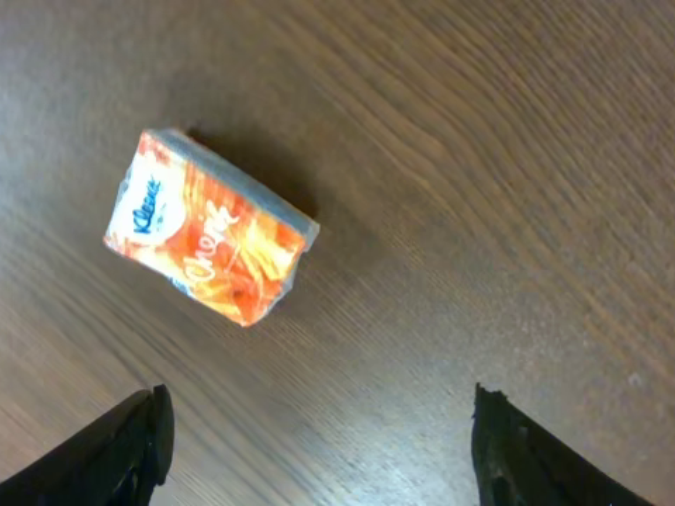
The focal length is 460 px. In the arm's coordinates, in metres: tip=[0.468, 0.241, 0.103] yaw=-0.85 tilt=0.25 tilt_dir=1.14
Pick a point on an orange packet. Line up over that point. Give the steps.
Orange packet: at (203, 225)
Going straight down, the gripper lands at: (336, 282)
Offset right in the image ≈ -0.049 m
Offset up in the image ≈ 0.027 m
Image right, in the arm's axes = (cos(yaw), sin(yaw)) = (cos(-0.85), sin(-0.85)) = (0.660, -0.751)
Image up, in the arm's axes = (-sin(yaw), cos(yaw)) = (0.751, 0.660)
Move = offset right · image right + offset up · image up = -0.049 · (0.660, -0.751) + 0.027 · (0.751, 0.660) = (-0.012, 0.055) m
New position = tip + move = (0.468, 0.241) + (-0.012, 0.055) = (0.456, 0.296) m
Distance to move = √((-0.012)² + 0.055²) = 0.056 m
Already lined up (within 0.02 m)? 0.056 ≥ 0.02, so no
